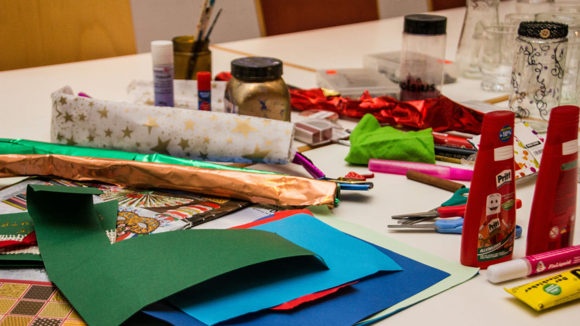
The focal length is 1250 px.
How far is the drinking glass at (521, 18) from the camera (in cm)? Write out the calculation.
Edges: (504, 19), (534, 19)
Physical size ≈ 5.2 cm
Size in the image = 534 − 504 = 30 px
Distance = focal length × physical size ÷ size in the image = 1250 × 5.2 ÷ 30 = 216.7 cm
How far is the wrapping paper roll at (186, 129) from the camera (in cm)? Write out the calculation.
Edges: (51, 114), (292, 143)
Physical size ≈ 33.5 cm
Size in the image = √((292 − 51)² + (143 − 114)²) = 243 px
Distance = focal length × physical size ÷ size in the image = 1250 × 33.5 ÷ 243 = 172.3 cm
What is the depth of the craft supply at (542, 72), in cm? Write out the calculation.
Edges: (543, 21), (532, 120)
Physical size ≈ 15.0 cm
Size in the image = √((543 − 532)² + (120 − 21)²) = 100 px
Distance = focal length × physical size ÷ size in the image = 1250 × 15.0 ÷ 100 = 187.5 cm
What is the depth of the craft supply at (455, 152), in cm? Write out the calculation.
Edges: (433, 147), (476, 152)
Physical size ≈ 6.1 cm
Size in the image = √((476 − 433)² + (152 − 147)²) = 43 px
Distance = focal length × physical size ÷ size in the image = 1250 × 6.1 ÷ 43 = 177.3 cm
